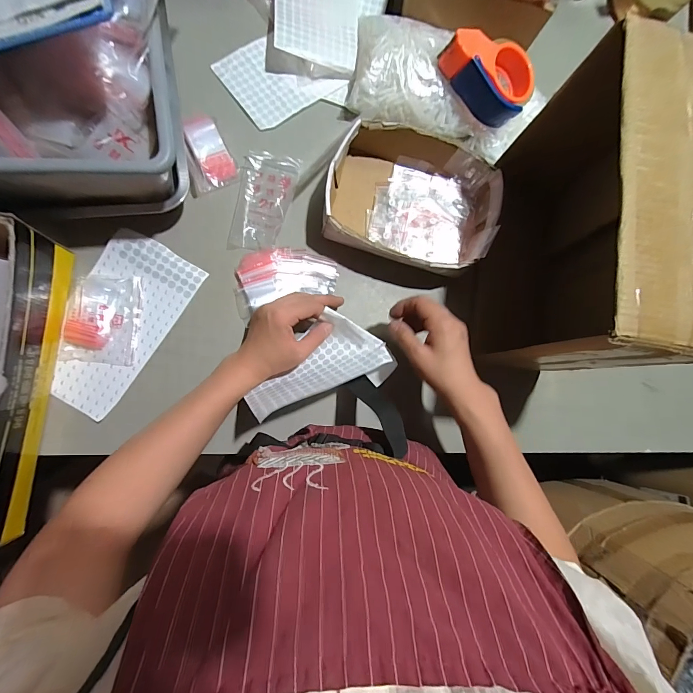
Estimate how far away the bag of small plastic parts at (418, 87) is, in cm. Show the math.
Opposite edges: (357, 40), (546, 101)
Actual span ≈ 30.0 cm
Apparent span = √((546 - 357)² + (101 - 40)²) = 199 px
Focal length ≈ 350 px
Depth = focal length · actual span / apparent span = 350 · 30.0 / 199 = 52.8 cm
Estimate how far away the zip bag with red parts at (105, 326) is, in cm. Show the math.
Opposite edges: (100, 275), (100, 363)
Actual span ≈ 11.3 cm
Apparent span = 363 - 275 = 88 px
Depth = focal length · actual span / apparent span = 350 · 11.3 / 88 = 44.9 cm
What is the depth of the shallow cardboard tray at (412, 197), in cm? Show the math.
Opposite edges: (328, 171), (499, 226)
Actual span ≈ 25.8 cm
Apparent span = √((499 - 328)² + (226 - 171)²) = 180 px
Depth = focal length · actual span / apparent span = 350 · 25.8 / 180 = 50.2 cm
